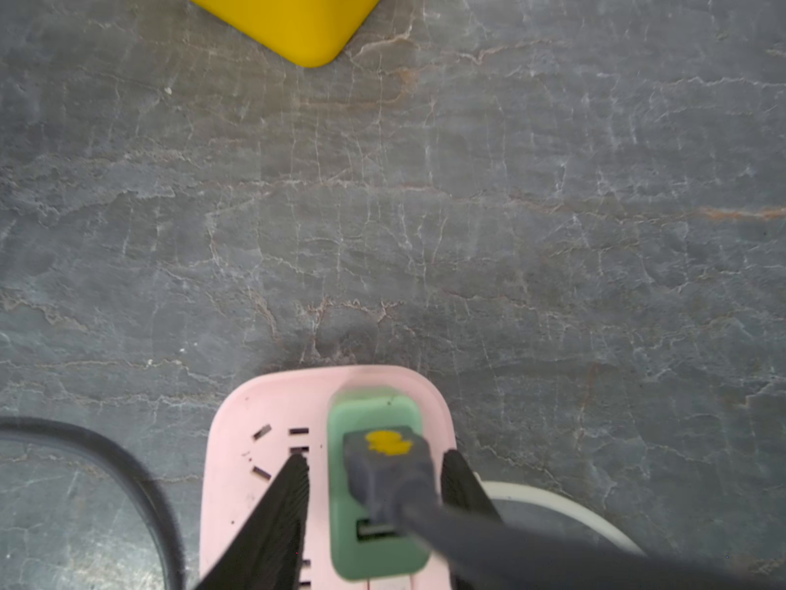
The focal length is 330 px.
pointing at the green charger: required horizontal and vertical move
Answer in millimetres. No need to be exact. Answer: left: 3; down: 10
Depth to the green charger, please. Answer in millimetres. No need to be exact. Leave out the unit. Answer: 89
